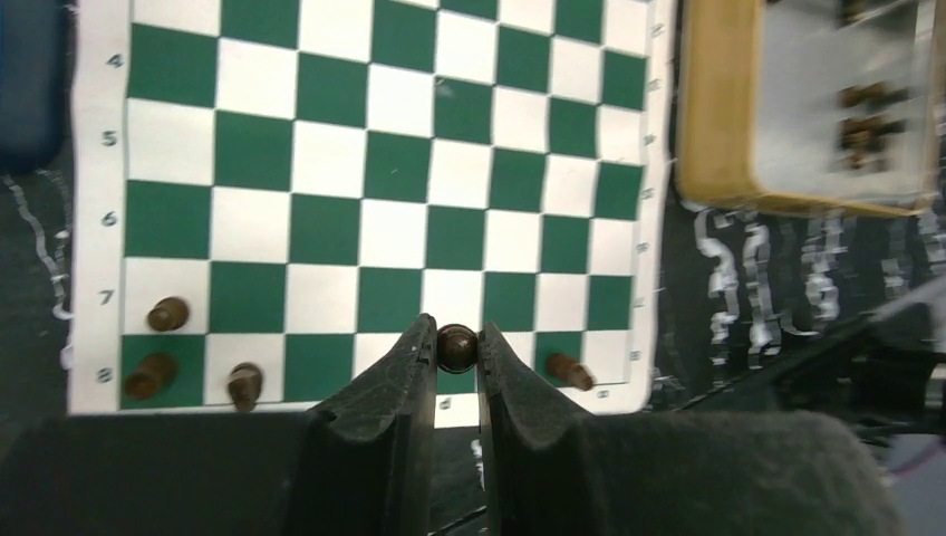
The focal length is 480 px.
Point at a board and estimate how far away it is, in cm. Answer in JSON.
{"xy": [363, 162], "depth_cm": 26.1}
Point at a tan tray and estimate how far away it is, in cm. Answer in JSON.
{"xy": [797, 172], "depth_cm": 37.4}
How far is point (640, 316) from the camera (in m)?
0.33
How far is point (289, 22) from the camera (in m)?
0.24
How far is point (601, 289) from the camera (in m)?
0.32
